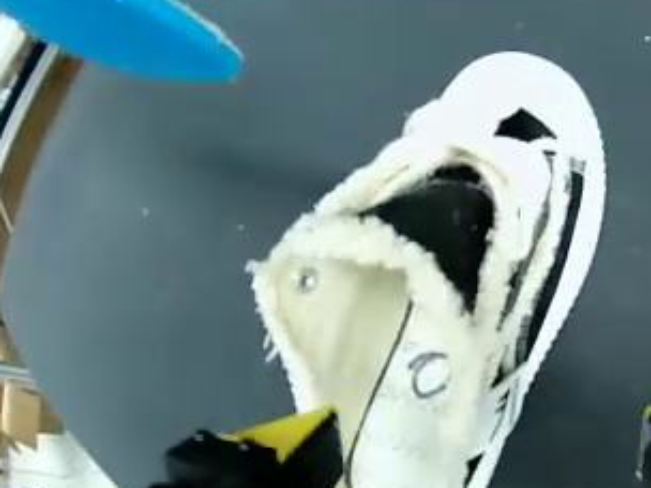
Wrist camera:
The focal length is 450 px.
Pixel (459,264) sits 13.5 centimeters from the camera.
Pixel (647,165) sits 19.2 centimeters from the camera.
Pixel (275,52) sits 35.5 centimeters from the camera.
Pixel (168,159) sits 38.0 centimeters from the camera.
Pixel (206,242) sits 32.5 centimeters from the camera.
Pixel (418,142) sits 17.0 centimeters from the camera.
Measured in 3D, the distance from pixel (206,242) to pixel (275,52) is 16.3 centimeters.
